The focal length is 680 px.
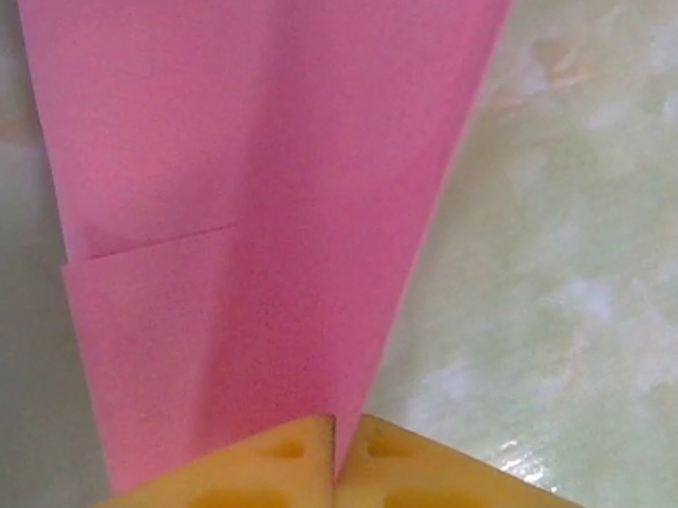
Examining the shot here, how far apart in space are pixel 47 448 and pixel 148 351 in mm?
18

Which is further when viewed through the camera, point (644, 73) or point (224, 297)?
point (644, 73)

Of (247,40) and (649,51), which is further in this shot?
(649,51)

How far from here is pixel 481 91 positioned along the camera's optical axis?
11.3 cm

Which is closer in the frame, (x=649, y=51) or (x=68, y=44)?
(x=68, y=44)

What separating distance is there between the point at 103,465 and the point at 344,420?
34 millimetres

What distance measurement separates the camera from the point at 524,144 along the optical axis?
0.377 feet

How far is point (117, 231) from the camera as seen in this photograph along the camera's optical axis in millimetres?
95

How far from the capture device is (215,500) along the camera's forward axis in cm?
7.3

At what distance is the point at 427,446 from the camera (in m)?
0.08

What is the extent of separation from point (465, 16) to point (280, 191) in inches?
1.74

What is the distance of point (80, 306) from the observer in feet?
0.30

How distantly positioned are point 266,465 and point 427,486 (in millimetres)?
18

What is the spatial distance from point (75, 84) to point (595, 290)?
90mm

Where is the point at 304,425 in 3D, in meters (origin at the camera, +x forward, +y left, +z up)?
(0.088, 0.004, -0.021)

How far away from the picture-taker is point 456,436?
0.358ft

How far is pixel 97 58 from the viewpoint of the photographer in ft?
0.31

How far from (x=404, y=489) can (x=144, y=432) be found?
0.131 feet

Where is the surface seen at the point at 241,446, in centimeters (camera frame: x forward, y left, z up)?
(8.3, 1.2, -2.3)

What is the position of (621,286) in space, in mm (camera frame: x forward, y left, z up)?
(120, -49, -6)

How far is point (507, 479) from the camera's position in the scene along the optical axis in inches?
2.95
